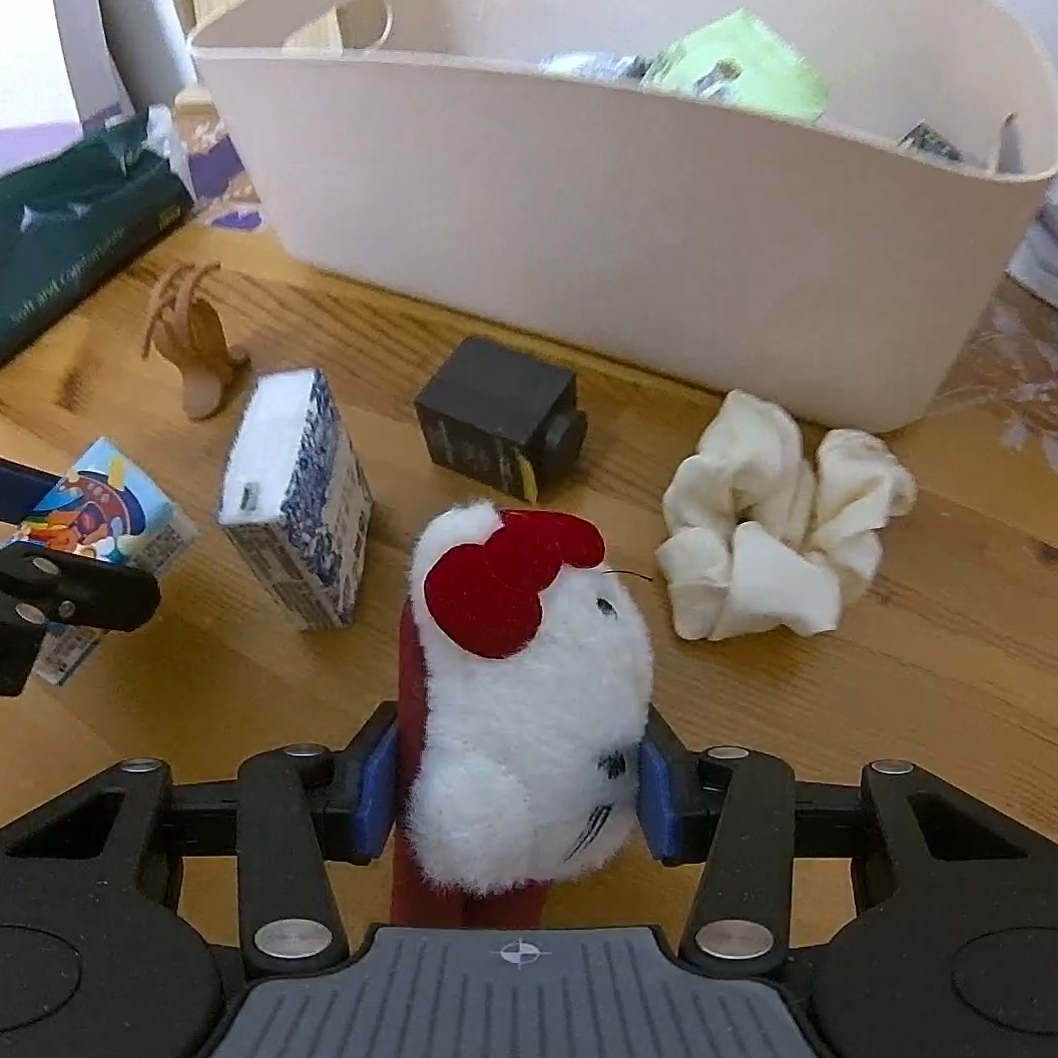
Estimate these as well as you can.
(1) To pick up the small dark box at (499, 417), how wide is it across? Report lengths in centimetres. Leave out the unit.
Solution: 4.7
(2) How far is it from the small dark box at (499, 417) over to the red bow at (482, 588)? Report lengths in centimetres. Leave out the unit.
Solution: 10.1
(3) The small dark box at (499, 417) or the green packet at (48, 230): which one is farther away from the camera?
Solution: green packet
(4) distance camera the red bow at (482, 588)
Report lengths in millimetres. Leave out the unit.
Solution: 106
